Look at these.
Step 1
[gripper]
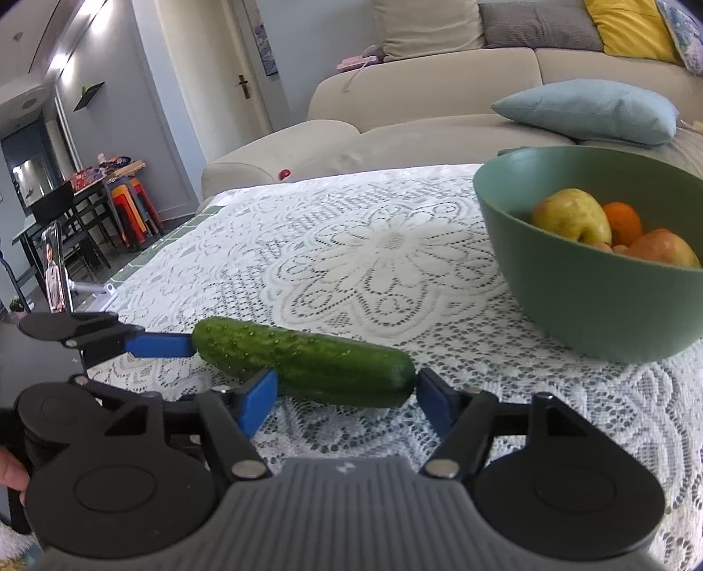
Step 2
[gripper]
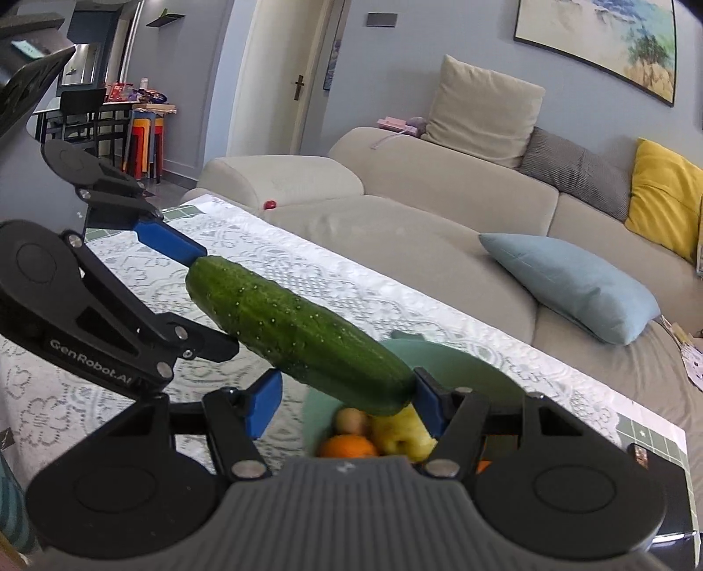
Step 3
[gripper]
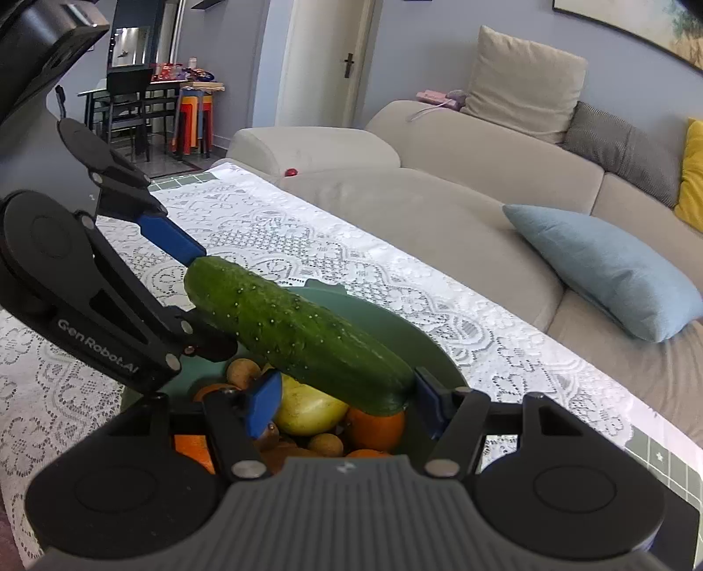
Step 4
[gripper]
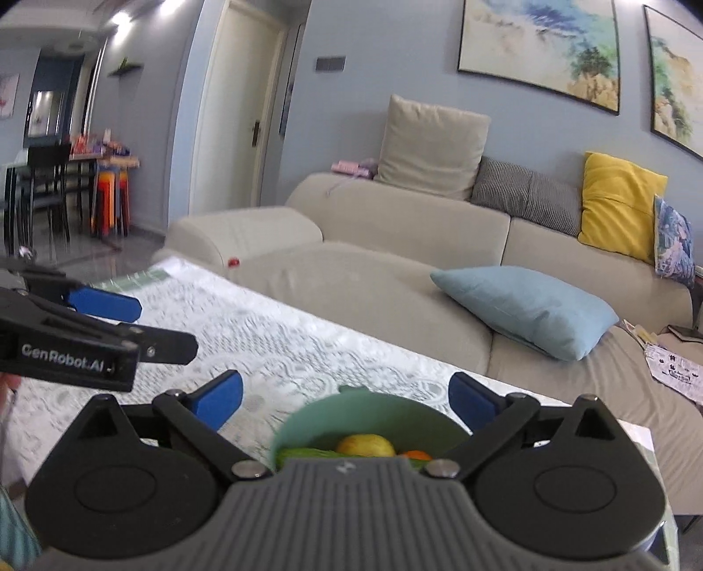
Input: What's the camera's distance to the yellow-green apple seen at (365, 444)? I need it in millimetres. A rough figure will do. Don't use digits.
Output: Two hundred ninety-two millimetres
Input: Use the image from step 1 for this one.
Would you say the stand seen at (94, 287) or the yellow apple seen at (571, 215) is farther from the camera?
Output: The stand
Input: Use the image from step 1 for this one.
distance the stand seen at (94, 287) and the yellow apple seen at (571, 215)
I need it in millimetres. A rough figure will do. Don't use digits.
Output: Five hundred ninety-one millimetres
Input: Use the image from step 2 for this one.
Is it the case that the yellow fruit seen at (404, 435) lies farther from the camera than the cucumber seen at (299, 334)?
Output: Yes
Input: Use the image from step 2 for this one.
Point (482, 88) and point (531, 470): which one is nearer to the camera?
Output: Point (531, 470)
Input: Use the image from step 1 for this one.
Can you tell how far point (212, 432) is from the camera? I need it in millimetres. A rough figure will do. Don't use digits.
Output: Sixty-eight millimetres
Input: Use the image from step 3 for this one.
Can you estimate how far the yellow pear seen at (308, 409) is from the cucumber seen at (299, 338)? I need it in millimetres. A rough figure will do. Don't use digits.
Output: Eighty millimetres
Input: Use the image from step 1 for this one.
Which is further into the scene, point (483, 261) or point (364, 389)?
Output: Point (483, 261)
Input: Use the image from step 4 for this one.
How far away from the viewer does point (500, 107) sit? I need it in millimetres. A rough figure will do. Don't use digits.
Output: One thousand one hundred sixty-eight millimetres
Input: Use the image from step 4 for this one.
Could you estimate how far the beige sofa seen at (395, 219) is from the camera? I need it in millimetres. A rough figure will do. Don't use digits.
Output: One thousand three hundred eight millimetres
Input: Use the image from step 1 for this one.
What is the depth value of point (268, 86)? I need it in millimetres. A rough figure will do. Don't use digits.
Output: Two thousand four hundred eighty-six millimetres
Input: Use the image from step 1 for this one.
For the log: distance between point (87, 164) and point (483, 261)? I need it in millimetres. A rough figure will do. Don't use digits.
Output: Four thousand fifty-five millimetres
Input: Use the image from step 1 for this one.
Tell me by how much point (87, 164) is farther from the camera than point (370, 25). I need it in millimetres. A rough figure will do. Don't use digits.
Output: One thousand four hundred ninety-one millimetres
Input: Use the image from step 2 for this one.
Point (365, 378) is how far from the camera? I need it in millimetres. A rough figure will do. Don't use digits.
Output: One hundred twenty-four millimetres
